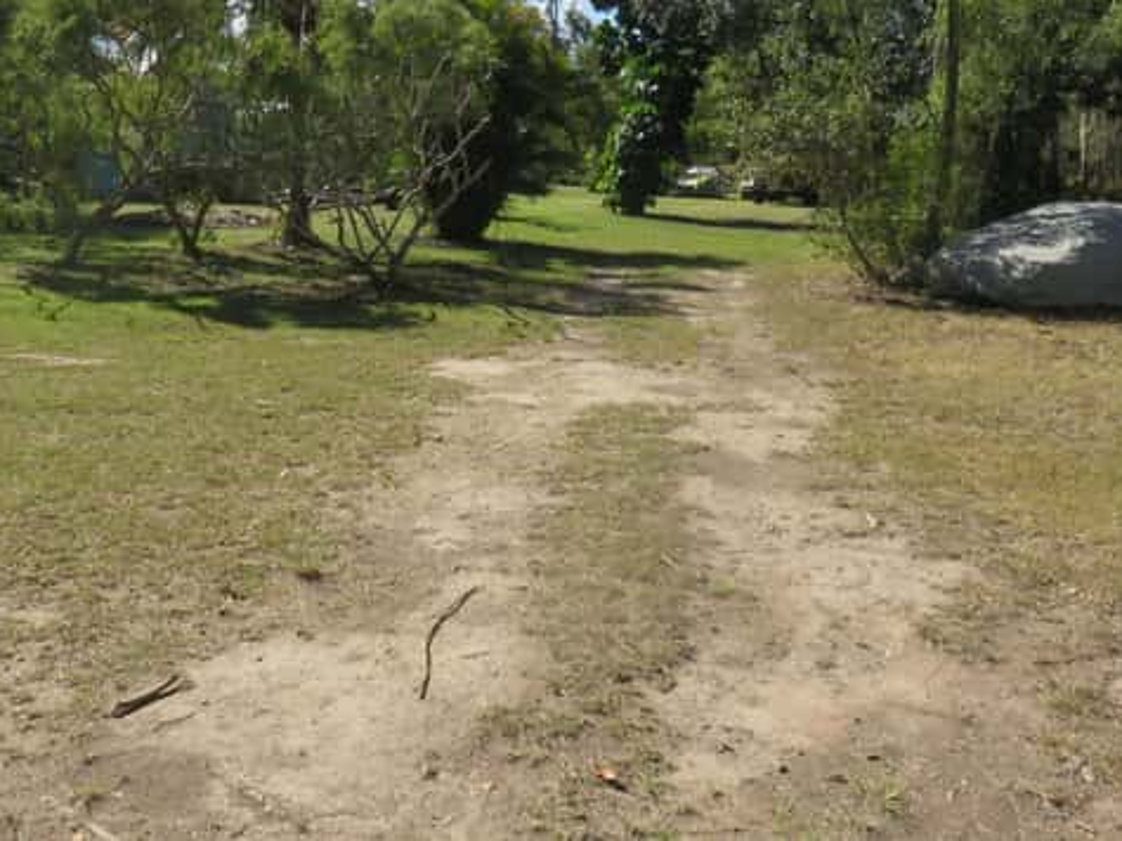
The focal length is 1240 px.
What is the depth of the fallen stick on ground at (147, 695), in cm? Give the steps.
Edges: (108, 716), (186, 679)
Actual size ≈ 27.8 cm
Size in the image = sqrt((186 - 108)^2 + (716 - 679)^2) = 86 px
Distance = focal length * actual size / size in the image = 1240 * 27.8 / 86 = 400.8 cm
